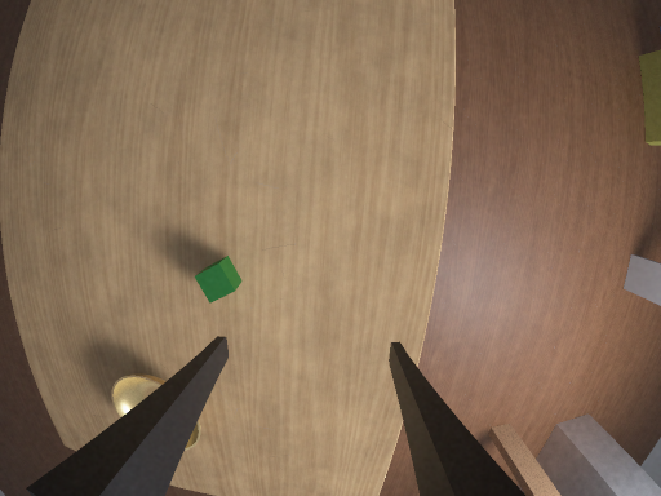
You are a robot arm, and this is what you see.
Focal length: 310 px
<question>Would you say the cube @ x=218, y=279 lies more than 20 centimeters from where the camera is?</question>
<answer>Yes.</answer>
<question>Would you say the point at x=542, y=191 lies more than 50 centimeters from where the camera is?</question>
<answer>Yes.</answer>
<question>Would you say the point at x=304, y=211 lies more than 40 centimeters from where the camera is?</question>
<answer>No.</answer>
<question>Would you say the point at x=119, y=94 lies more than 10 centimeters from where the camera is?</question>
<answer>Yes.</answer>
